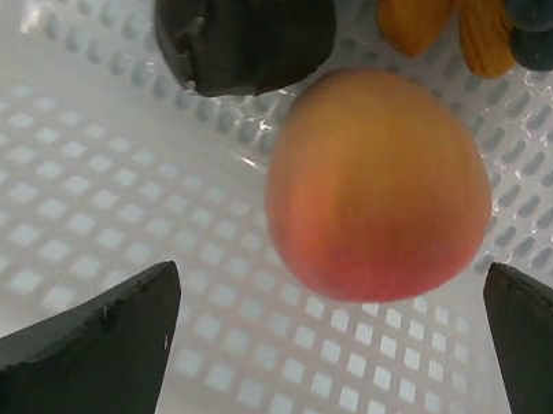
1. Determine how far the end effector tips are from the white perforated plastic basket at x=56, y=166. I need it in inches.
4.0
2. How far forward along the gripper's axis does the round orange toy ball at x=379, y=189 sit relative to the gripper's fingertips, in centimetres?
1.4
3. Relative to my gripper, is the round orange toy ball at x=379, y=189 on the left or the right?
right
